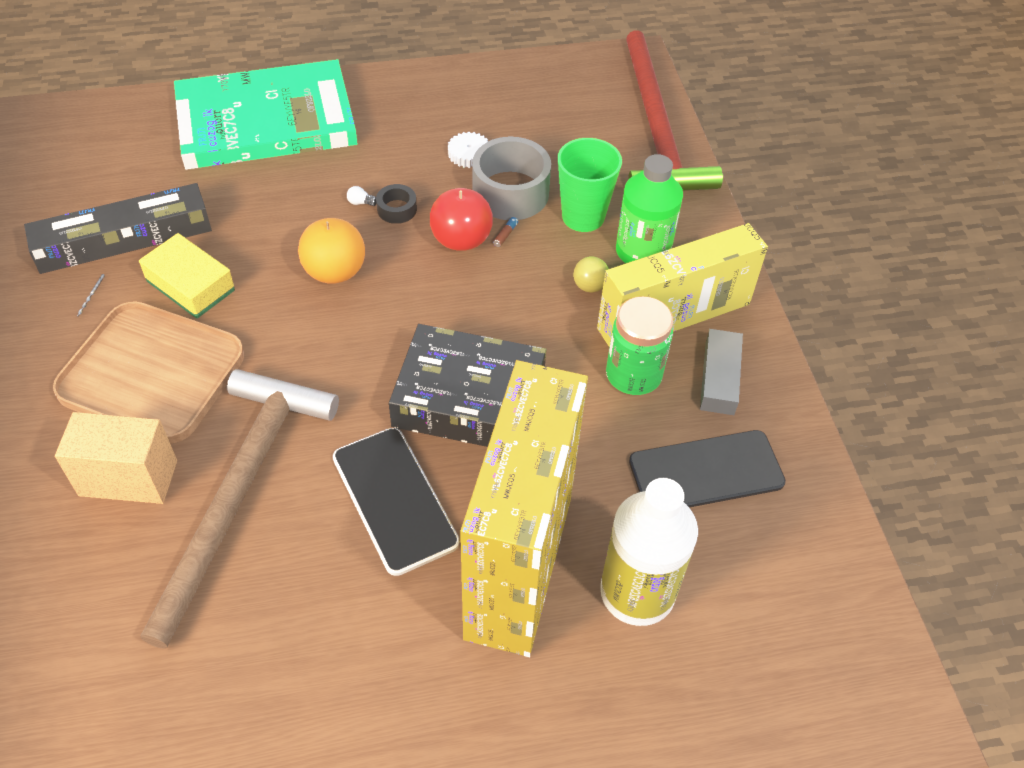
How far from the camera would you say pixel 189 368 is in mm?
1106

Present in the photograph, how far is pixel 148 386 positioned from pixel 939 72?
2290 mm

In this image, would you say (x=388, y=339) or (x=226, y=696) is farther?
(x=388, y=339)

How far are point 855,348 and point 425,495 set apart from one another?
4.484 feet

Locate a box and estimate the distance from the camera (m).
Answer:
(116,228), 1.176 m

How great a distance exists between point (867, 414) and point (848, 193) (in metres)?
0.618

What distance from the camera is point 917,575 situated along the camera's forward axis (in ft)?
6.002

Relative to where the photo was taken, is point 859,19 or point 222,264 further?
point 859,19

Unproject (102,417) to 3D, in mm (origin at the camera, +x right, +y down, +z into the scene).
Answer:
(-381, 31, 983)

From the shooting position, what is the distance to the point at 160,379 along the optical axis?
1097 mm

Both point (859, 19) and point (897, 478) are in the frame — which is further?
point (859, 19)

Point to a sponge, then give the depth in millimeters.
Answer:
(187,275), 1140 millimeters

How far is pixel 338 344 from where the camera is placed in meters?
1.134

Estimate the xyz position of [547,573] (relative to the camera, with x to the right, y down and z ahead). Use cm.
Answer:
(3.1, 16.4, 91.4)

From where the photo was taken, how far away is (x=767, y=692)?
918 mm

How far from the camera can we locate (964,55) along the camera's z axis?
271.6 centimetres

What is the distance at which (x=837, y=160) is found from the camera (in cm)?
246.3

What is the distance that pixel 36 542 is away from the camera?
98.5 cm

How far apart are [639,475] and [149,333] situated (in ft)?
1.779
